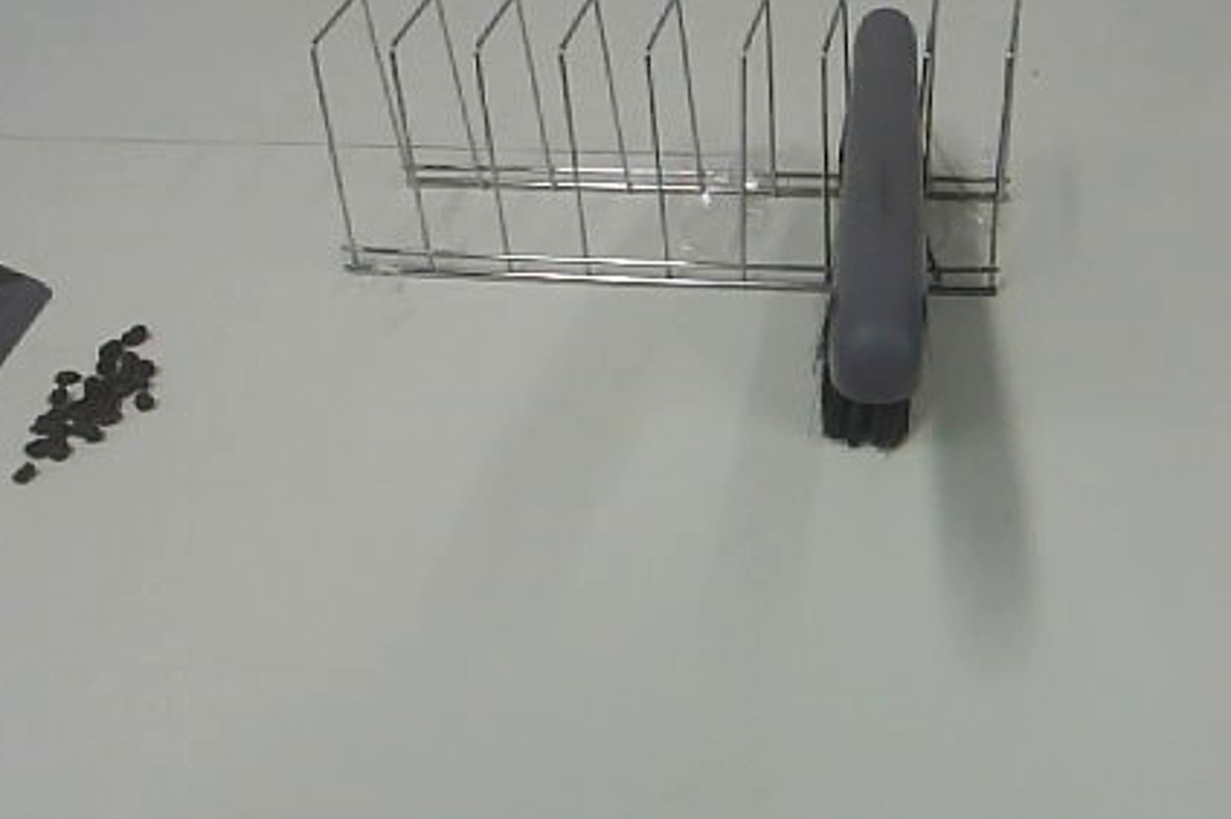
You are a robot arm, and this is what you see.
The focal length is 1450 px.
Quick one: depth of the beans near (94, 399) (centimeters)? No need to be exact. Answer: 60 centimetres
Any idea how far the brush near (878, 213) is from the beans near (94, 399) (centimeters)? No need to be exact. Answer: 33 centimetres
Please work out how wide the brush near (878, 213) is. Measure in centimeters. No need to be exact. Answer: 3 centimetres
